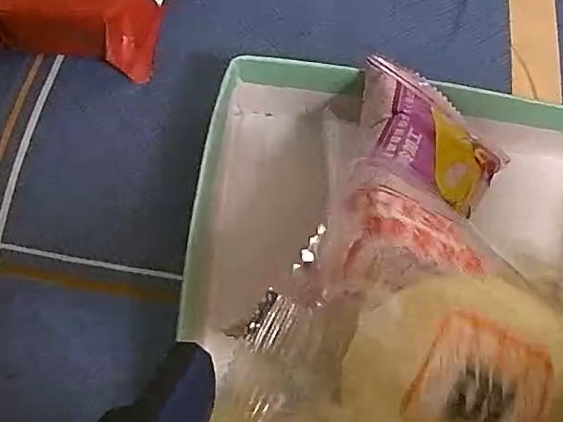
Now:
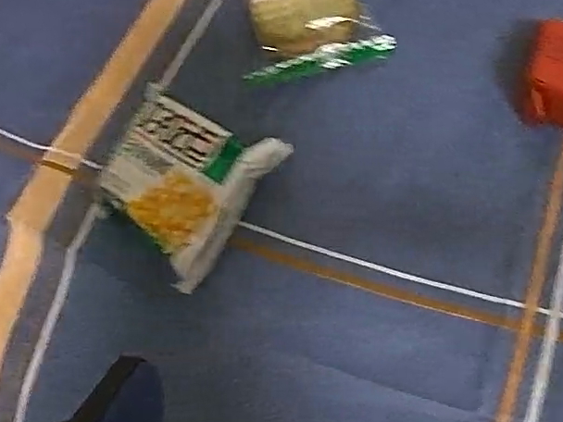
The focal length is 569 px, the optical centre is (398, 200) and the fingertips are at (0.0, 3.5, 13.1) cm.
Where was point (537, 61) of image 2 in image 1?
out of view
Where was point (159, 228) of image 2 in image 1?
out of view
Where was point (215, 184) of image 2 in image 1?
out of view
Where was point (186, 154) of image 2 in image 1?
out of view
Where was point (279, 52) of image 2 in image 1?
out of view
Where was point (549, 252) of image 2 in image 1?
out of view
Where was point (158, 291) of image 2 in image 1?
out of view
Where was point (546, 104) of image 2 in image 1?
[1, 29]
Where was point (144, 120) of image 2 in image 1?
out of view
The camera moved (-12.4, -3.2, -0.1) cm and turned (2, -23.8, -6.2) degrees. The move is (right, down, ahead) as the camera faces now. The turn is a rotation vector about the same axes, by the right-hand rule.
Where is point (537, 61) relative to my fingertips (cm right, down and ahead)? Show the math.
Match in image 1: out of view, so can't triangulate
Depth ~ 22.6 cm
Right of the camera ~ 5.8 cm
Down from the camera ~ -5.8 cm
Offset = (right, down, depth) - fingertips = (5.8, -5.8, 22.6) - (0.0, 3.5, 13.1) = (5.8, -9.3, 9.5) cm
Is that point where the fingertips would close? no
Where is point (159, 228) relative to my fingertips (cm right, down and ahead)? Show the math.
Match in image 1: out of view, so can't triangulate
Depth ~ 20.7 cm
Right of the camera ~ -9.2 cm
Down from the camera ~ 1.1 cm
Offset = (right, down, depth) - fingertips = (-9.2, 1.1, 20.7) - (0.0, 3.5, 13.1) = (-9.2, -2.4, 7.6) cm
Is that point where the fingertips would close? no
